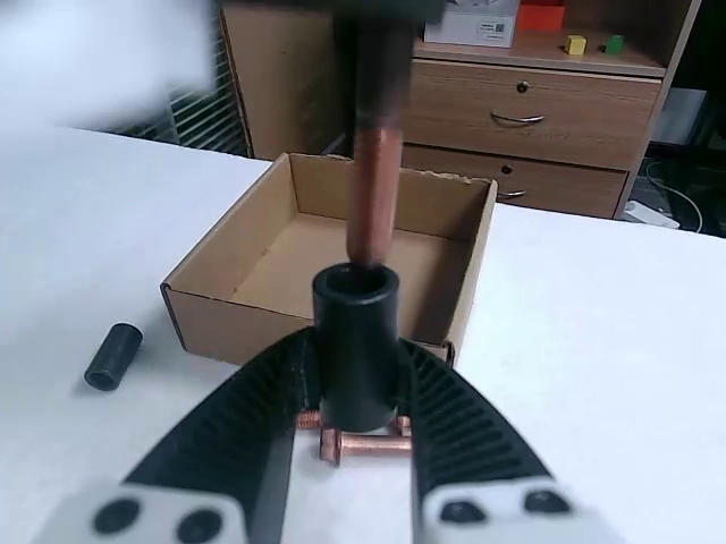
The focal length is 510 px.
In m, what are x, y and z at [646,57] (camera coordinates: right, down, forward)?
(0.596, -0.470, 1.120)

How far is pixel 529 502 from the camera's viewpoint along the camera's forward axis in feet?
0.26

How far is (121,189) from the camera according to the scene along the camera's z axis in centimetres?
44.5

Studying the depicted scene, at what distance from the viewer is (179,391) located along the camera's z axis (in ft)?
0.90

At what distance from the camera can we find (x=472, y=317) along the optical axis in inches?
12.75

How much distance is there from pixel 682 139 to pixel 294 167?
2.20 m

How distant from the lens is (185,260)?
0.943 ft

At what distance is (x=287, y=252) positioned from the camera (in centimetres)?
38.0

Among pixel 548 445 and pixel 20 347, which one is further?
pixel 20 347

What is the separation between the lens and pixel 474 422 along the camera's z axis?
0.10m

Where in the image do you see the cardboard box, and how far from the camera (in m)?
(228, 289), 0.335 m

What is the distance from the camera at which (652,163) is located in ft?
7.14

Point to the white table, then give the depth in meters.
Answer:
[590, 341], 0.308 meters

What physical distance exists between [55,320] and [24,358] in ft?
0.11

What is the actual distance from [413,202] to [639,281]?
0.547 ft

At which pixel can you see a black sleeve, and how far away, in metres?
(357,341), 0.119 metres

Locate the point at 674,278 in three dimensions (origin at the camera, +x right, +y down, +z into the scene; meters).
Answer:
(0.208, 0.004, 0.354)

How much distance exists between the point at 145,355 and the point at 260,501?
243 mm

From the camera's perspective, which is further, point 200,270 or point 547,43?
point 547,43

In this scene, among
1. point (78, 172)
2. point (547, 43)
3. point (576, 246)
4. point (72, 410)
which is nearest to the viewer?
point (72, 410)
